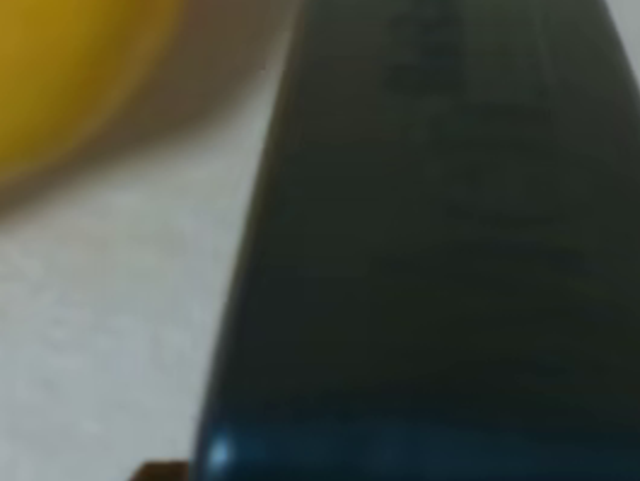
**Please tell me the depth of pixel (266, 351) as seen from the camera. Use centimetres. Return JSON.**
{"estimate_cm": 9.3}

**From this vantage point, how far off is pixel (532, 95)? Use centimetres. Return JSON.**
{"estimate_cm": 13.1}

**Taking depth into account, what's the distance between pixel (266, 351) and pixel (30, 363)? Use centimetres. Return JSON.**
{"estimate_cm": 25.6}

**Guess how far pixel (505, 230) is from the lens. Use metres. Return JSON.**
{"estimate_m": 0.107}

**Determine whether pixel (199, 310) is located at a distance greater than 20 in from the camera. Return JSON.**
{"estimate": false}

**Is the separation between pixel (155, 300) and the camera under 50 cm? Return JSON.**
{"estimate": true}

